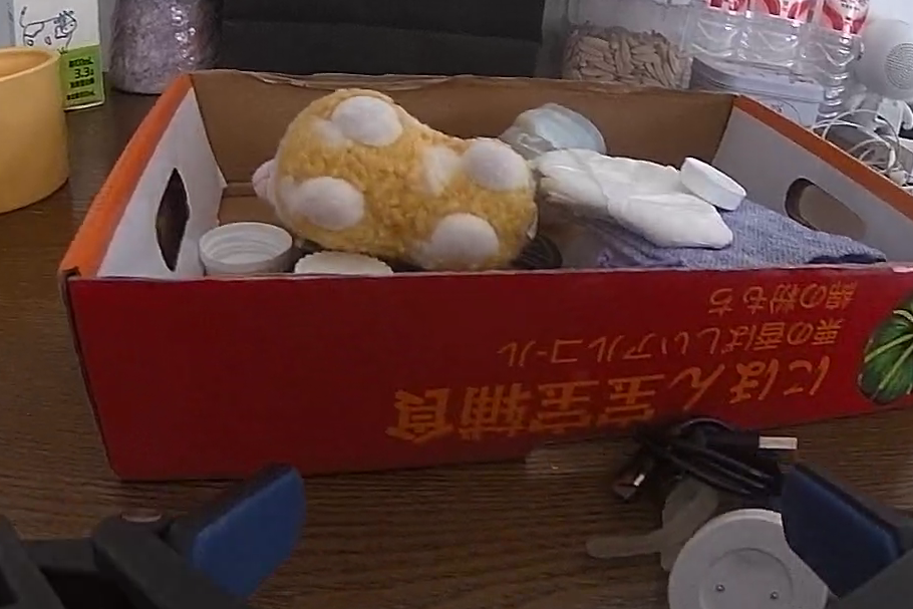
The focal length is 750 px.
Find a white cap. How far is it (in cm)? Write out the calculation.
Pixel: (715, 183)
Opposite edges: (680, 166), (740, 203)
Span in pixels = sqrt((740 - 680)^2 + (203 - 166)^2) = 70 px
True span ≈ 3.1 cm
Distance from the camera = focal length * true span / span in pixels = 750 * 3.1 / 70 = 33.2 cm
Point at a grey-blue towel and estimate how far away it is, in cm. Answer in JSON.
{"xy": [791, 238], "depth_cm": 27.6}
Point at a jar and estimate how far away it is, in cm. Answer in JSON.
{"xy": [625, 37], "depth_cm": 56.6}
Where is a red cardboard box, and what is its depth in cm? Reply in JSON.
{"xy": [550, 378], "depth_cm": 21.7}
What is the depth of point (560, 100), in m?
0.414
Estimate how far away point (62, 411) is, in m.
0.218
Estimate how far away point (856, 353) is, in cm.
25.6
